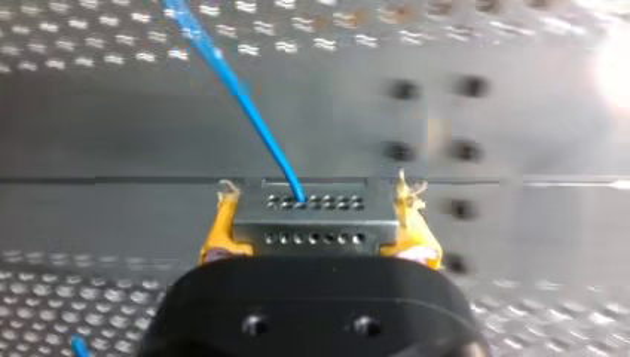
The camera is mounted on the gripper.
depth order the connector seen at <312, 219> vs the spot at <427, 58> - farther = The spot at <427, 58>.
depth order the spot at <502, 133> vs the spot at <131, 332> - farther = The spot at <131, 332>.
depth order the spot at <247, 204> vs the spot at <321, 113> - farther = The spot at <321, 113>.
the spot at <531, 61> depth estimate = 20 centimetres.
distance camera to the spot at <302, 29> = 22 centimetres.
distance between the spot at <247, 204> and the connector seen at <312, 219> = 2 centimetres.
